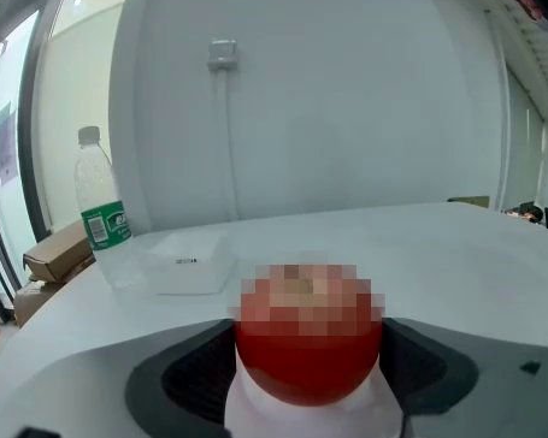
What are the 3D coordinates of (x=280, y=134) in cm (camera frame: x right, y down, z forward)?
(1.3, -26.7, 55.0)

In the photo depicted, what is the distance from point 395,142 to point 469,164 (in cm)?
63.3

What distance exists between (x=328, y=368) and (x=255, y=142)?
1.898ft

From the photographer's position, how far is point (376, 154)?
0.59 m

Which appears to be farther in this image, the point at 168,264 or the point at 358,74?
the point at 358,74

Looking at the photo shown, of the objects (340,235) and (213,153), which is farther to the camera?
(213,153)

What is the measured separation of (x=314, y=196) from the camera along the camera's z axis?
61.0 centimetres

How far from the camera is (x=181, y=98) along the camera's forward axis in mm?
482

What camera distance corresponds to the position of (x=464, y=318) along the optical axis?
0.10 metres

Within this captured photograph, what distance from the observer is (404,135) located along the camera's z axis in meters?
0.58

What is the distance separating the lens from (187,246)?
0.726 ft

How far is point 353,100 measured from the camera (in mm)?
536

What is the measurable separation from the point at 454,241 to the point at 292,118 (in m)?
0.55

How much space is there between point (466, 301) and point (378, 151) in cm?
61.4

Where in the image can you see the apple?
(308, 348)

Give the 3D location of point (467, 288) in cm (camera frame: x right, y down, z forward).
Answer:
(23.6, 8.3, 13.7)

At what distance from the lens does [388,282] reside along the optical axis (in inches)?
7.30
